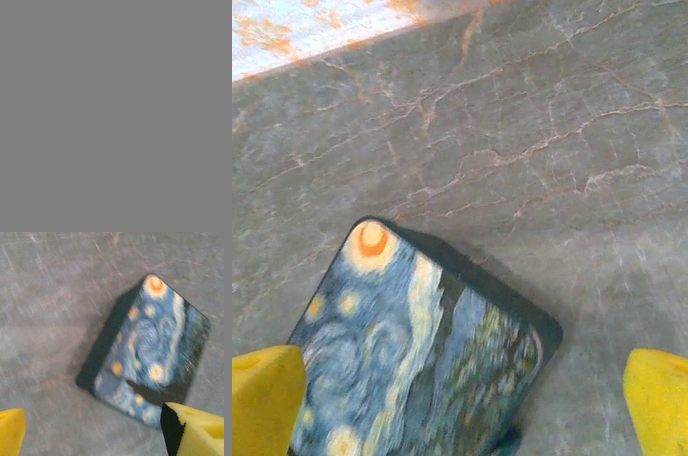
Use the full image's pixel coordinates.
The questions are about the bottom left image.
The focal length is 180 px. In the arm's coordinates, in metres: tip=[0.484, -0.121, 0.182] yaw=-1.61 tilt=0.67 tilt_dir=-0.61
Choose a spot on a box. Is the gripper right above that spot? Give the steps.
Box: pixel (148, 353)
Going straight down, the gripper lands at: (44, 381)
Offset right in the image ≈ 0.113 m
Offset up in the image ≈ 0.035 m
Image right, in the arm's axes = (cos(yaw), sin(yaw)) = (cos(-1.61), sin(-1.61)) = (-0.039, -0.999)
Image up, in the arm's axes = (-sin(yaw), cos(yaw)) = (0.999, -0.039)
Move = offset right × image right + offset up × image up = 0.113 × (-0.039, -0.999) + 0.035 × (0.999, -0.039) = (0.031, -0.114) m
New position = tip + move = (0.484, -0.121) + (0.031, -0.114) = (0.515, -0.235) m
Length of the move = √(0.031² + (-0.114)²) = 0.118 m
Lined up (within 0.02 m)? 0.118 ≥ 0.02, so no
